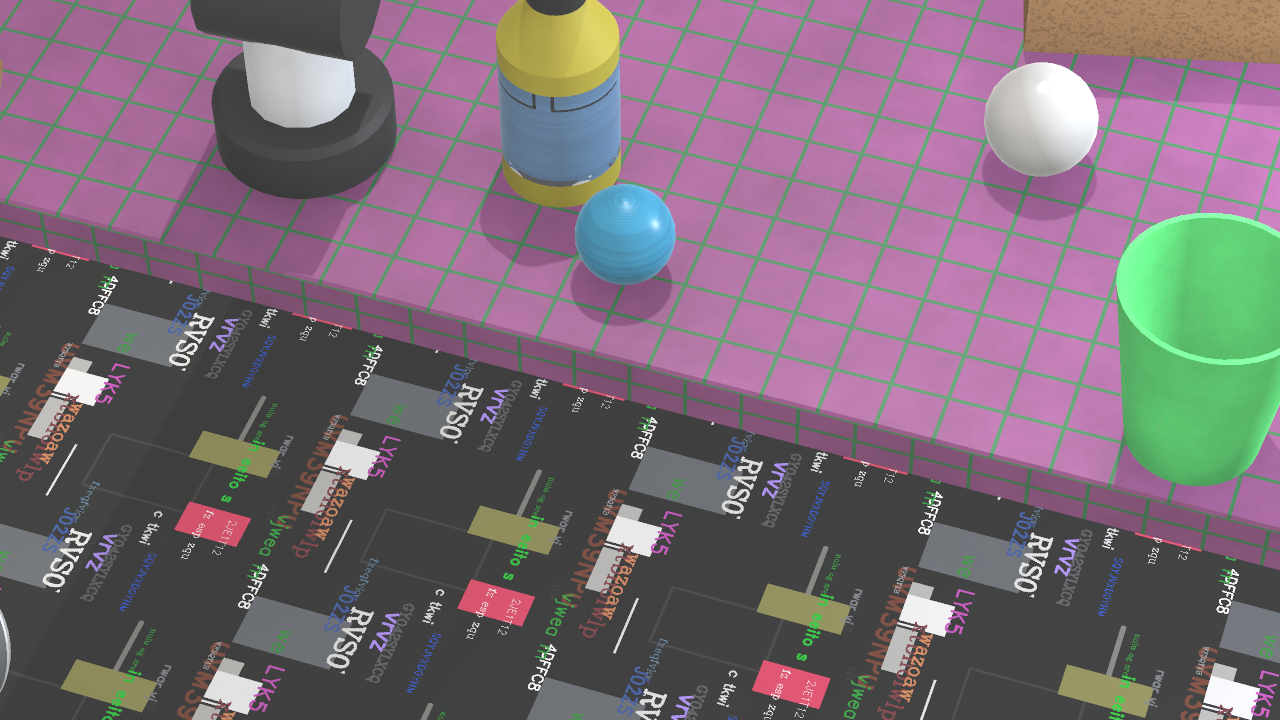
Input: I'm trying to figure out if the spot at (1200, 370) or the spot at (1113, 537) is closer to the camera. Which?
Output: the spot at (1200, 370)
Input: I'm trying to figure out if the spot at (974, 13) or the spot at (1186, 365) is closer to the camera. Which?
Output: the spot at (1186, 365)
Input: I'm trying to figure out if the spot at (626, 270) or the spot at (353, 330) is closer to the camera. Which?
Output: the spot at (626, 270)
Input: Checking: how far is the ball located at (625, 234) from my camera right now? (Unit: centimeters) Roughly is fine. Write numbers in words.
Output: one hundred sixty-three centimetres
